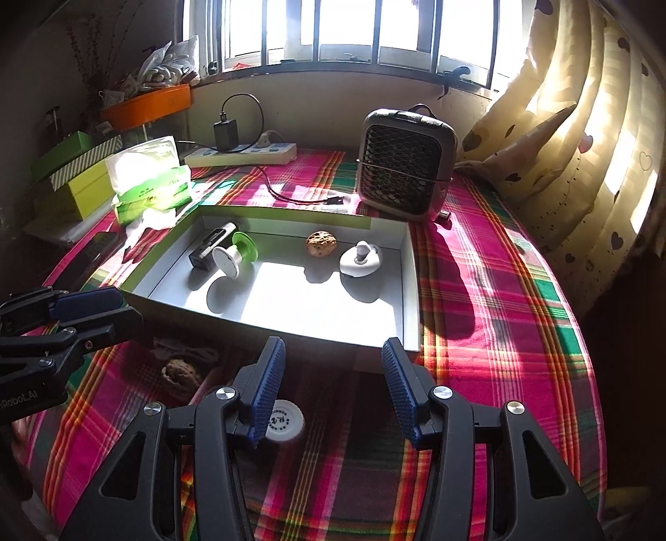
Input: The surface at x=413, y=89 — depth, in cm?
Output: approximately 43.7 centimeters
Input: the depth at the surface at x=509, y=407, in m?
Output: approximately 0.062 meters
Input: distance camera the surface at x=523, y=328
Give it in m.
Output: approximately 0.193 meters
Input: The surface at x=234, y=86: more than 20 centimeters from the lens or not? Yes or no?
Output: yes
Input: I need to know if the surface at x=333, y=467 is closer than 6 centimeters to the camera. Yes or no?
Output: no
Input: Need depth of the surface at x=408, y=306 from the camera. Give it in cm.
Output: approximately 19.2 centimeters
